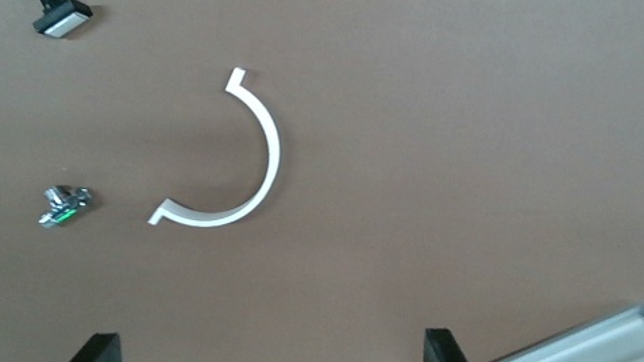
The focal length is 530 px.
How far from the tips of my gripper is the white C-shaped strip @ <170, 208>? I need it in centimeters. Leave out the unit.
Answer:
43.0
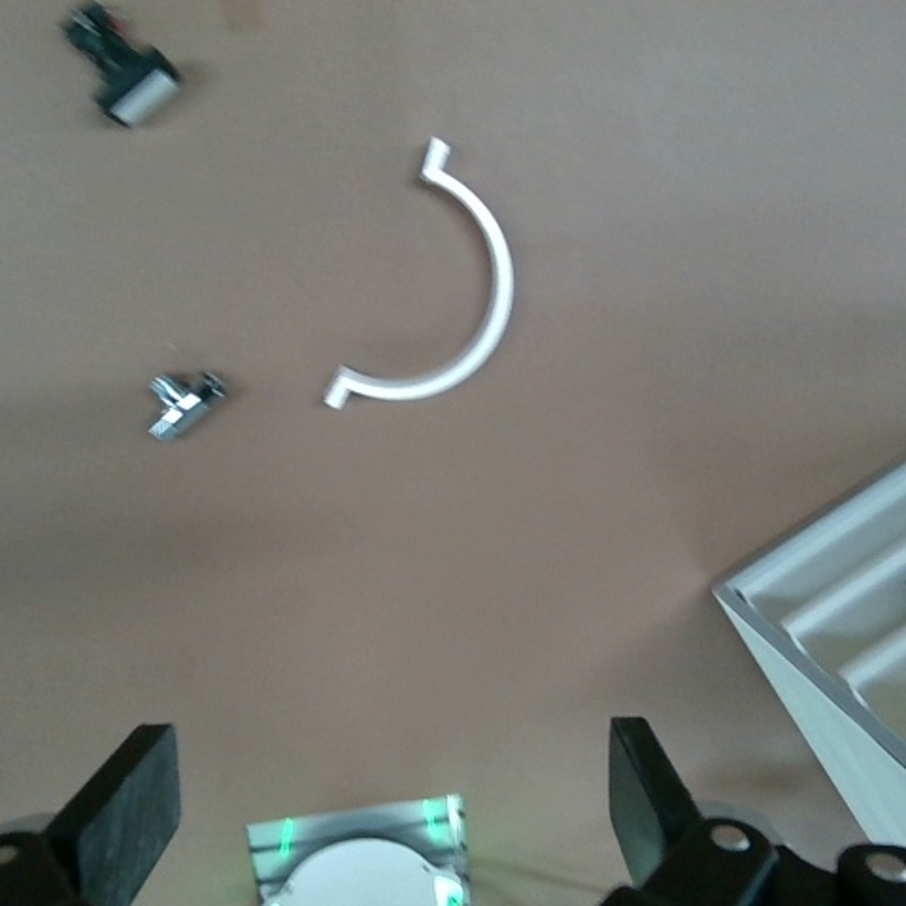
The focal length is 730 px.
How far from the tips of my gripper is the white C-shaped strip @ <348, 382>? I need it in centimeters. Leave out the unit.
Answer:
38.5
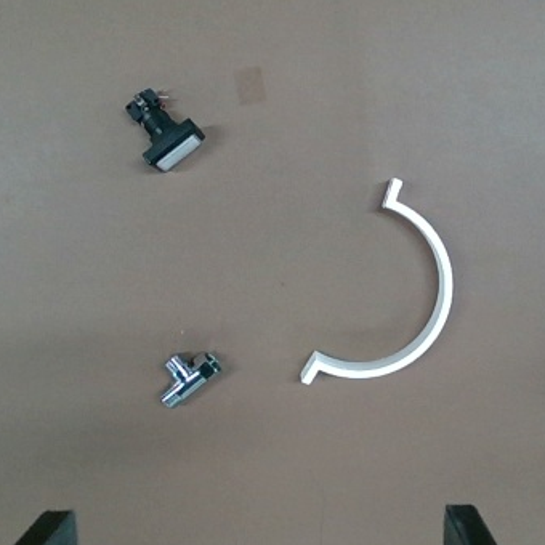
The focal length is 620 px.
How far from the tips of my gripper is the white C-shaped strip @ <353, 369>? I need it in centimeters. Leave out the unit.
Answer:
39.4
